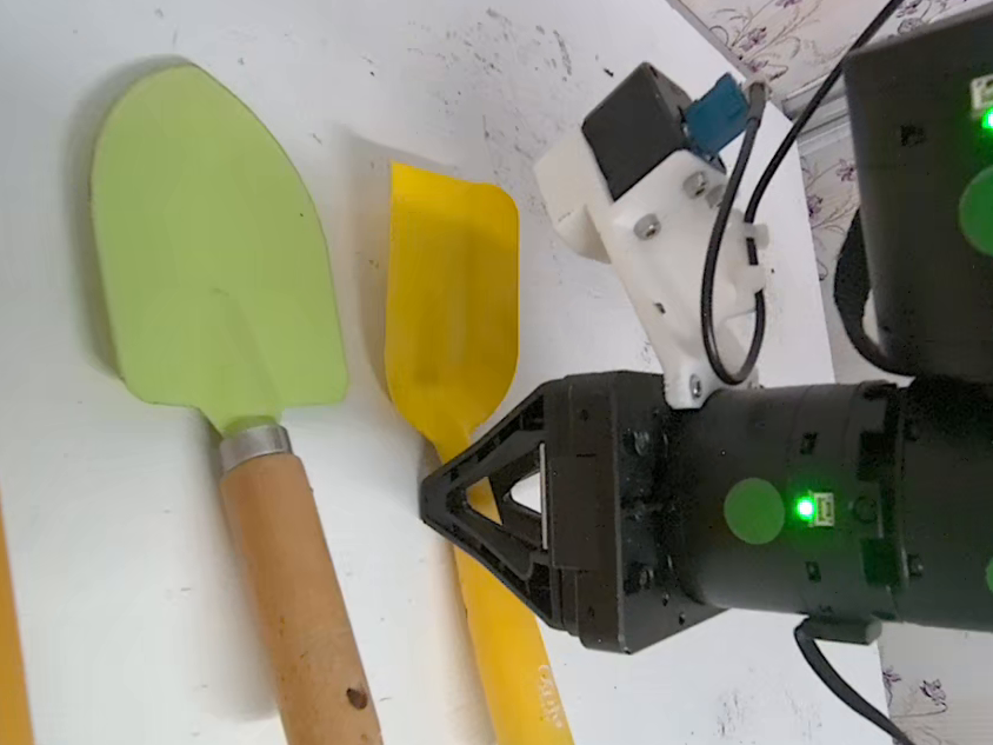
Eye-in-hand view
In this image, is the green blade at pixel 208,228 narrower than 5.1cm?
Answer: No.
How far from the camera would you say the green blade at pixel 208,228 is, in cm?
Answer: 22.7cm.
